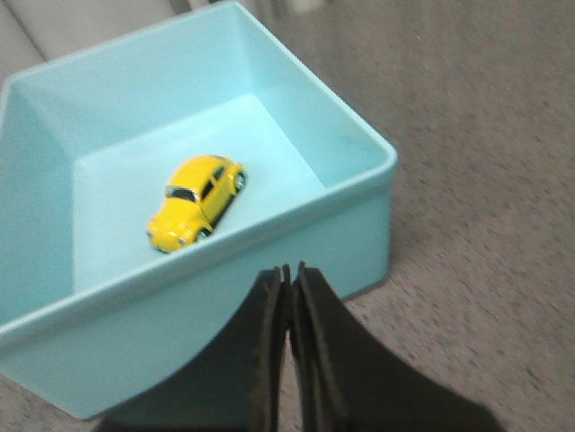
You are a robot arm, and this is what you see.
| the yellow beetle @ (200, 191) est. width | 0.05 meters. |
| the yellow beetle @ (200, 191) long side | 0.09 meters. |
